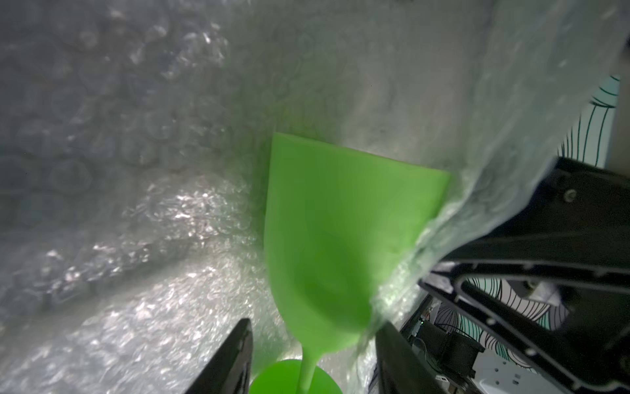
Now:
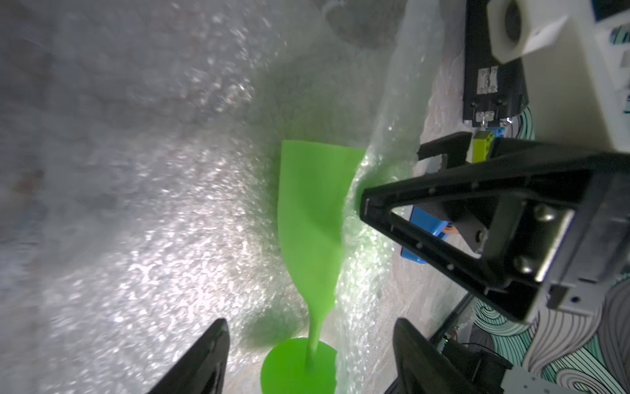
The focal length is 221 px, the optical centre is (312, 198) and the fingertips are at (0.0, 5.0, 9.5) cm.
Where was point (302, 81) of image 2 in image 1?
[303, 38]
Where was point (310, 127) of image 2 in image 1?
[310, 110]
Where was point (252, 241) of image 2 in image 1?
[228, 267]
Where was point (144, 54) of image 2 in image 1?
out of view
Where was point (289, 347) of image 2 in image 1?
[279, 370]
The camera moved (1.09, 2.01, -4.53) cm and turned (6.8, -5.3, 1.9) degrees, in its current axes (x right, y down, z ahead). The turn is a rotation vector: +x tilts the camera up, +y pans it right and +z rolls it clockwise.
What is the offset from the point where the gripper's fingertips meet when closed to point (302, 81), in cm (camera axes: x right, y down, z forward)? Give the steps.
Same point in image 1: (303, 38)
Lens distortion: small
With the camera's turn undone = (303, 38) rotated by (-6.8, 5.3, -1.9) degrees = (319, 75)
Disparity in x = 319 - 302 = 17 px
Pixels from centre = 319 - 312 = 7 px
Depth = (focal length * move right - pixels from centre * move ahead) / disparity = (221 * 1.09 - 7 * (-4.53)) / 17 = (240.89 - (-31.71)) / 17 = 272.6 / 17 = 16.0 cm
Right of the camera: about -0.7 cm
Down from the camera: about -8.0 cm
Offset = (right, down, depth) - fingertips = (-0.7, -8.0, 16.0) - (0.0, 5.0, 9.5) = (-0.7, -13.0, 6.5) cm
Between the fingers? no
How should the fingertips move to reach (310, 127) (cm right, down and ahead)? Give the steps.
Same point in image 1: (310, 110)
Lens distortion: small
With the camera's turn undone = (310, 110) rotated by (-6.8, 5.3, -1.9) degrees = (328, 139)
Disparity in x = 328 - 310 = 18 px
Pixels from centre = 328 - 312 = 16 px
Depth = (focal length * move right - pixels from centre * move ahead) / disparity = (221 * 1.09 - 16 * (-4.53)) / 18 = (240.89 - (-72.48)) / 18 = 313.37 / 18 = 17.4 cm
Right of the camera: about -0.2 cm
Down from the camera: about -5.2 cm
Offset = (right, down, depth) - fingertips = (-0.2, -5.2, 17.4) - (0.0, 5.0, 9.5) = (-0.2, -10.2, 7.9) cm
Between the fingers? no
